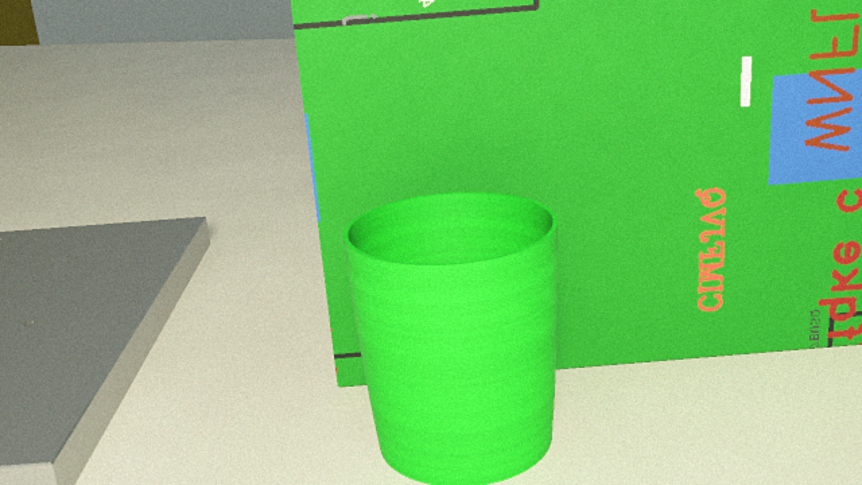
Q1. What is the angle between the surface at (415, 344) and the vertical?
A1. about 3°

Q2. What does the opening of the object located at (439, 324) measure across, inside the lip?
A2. about 4.9 cm

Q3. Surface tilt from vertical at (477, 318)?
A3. about 2°

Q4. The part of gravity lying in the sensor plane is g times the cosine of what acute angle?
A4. about 20°

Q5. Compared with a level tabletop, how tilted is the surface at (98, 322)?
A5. about 0°

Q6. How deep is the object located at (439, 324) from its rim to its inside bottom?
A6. about 5.6 cm

